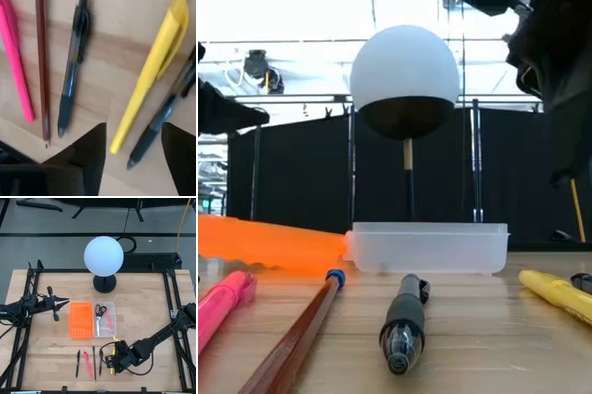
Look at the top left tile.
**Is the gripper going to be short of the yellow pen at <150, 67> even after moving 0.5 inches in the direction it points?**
yes

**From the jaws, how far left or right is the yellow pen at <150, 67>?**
Something like 13 millimetres to the right.

